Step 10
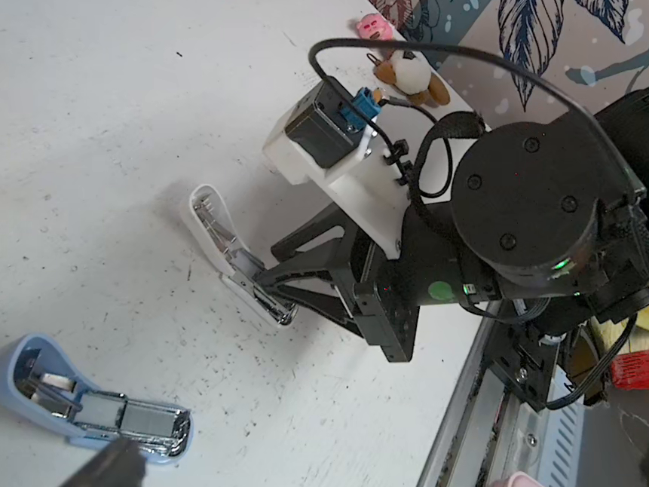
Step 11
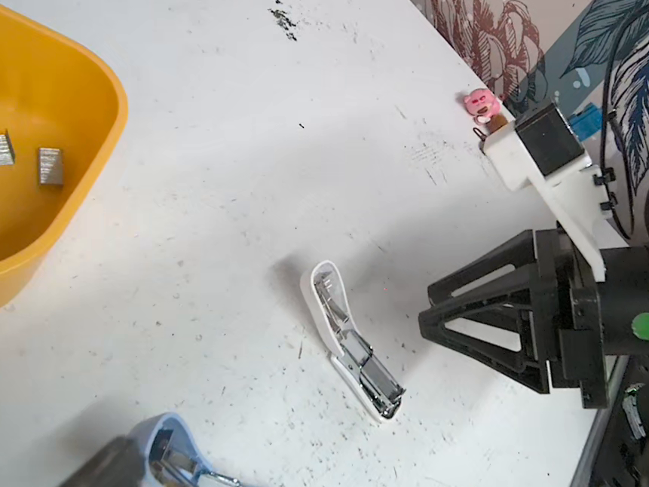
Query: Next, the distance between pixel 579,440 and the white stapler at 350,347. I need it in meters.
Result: 0.230
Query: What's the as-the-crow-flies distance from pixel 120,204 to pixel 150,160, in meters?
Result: 0.043
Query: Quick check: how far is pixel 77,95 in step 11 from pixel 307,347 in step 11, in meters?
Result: 0.212
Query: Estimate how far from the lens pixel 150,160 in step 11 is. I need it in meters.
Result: 0.382
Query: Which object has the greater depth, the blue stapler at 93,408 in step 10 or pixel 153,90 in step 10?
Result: pixel 153,90 in step 10
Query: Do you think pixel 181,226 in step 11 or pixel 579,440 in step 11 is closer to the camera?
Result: pixel 181,226 in step 11
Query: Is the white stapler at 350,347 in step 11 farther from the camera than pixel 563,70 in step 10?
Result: no
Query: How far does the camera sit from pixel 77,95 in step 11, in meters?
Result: 0.333
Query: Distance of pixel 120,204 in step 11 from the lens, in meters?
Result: 0.355
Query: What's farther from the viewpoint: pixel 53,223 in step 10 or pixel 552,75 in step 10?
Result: pixel 552,75 in step 10
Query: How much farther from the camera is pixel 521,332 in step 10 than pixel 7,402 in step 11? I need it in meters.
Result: 0.210
